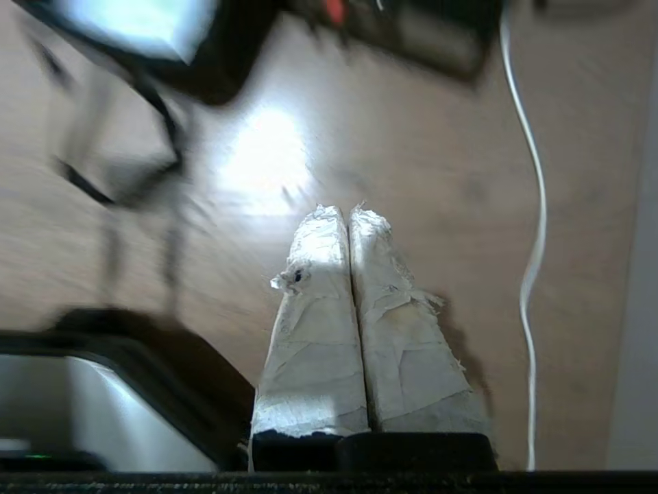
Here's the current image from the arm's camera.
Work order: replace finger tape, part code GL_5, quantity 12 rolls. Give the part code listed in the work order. The part code is GL_5.
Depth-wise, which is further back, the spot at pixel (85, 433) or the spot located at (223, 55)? spot located at (223, 55)
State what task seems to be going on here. No clear task can be made out, as the gripper is closed and doesn't appear to be holding anything.
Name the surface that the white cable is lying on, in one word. Floor
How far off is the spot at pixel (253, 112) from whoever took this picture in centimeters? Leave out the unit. 63.5
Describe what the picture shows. A gripper with two fingers wrapped in worn white tape points over a brown, wood-like floor, with a white cable on the right and blurry dark objects on the left and at the top.
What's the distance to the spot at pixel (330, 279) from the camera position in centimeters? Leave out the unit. 8.4
